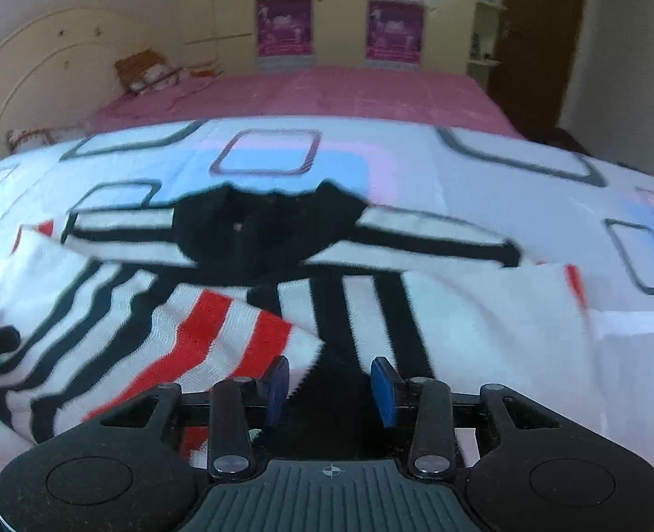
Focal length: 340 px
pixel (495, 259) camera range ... 22.6 cm
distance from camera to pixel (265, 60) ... 212.2 cm
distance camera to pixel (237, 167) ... 33.8 cm
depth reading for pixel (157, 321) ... 17.5 cm
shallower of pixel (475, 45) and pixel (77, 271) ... pixel (77, 271)
